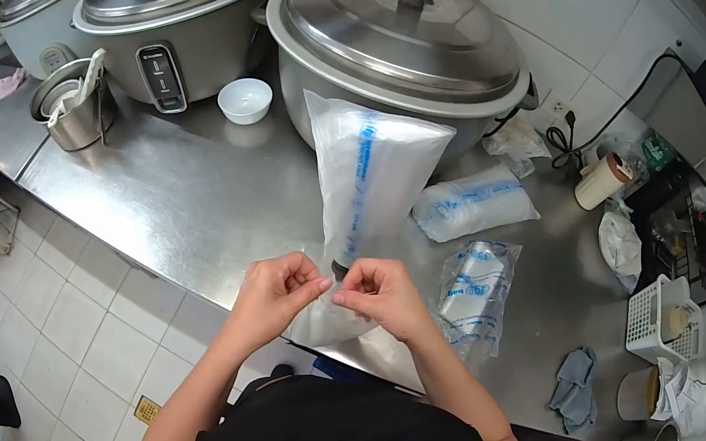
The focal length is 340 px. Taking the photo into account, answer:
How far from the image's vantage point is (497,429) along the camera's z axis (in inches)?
12.59

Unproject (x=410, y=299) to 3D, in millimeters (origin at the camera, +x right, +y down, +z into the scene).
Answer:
(58, 78, 332)

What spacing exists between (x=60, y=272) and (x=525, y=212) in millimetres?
1766

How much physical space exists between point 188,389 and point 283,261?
0.535 feet

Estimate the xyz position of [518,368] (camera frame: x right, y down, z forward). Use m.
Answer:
(0.311, 0.259, 0.528)

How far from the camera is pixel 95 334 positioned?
3.535 feet

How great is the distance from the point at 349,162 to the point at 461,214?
26.9 centimetres

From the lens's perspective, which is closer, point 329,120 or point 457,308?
point 329,120

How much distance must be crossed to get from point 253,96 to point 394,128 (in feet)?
1.47

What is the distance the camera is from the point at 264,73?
703mm

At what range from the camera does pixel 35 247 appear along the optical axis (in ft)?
3.73

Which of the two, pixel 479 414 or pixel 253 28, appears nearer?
pixel 479 414

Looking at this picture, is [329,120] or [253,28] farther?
[253,28]

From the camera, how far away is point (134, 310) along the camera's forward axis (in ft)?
3.83

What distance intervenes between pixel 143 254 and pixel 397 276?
0.42 meters

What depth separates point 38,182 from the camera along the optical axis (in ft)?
1.62

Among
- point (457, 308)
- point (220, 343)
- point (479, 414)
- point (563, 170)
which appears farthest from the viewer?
point (563, 170)

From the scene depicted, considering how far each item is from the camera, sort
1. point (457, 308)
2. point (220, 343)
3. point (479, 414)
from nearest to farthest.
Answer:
point (220, 343) < point (479, 414) < point (457, 308)

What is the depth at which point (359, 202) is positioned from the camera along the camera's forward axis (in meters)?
0.36

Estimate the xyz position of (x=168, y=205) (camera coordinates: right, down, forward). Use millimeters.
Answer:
(-323, -31, 539)

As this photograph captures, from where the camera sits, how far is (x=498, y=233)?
0.62 m

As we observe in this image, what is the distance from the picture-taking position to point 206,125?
0.64 metres

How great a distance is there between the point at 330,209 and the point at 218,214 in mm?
255
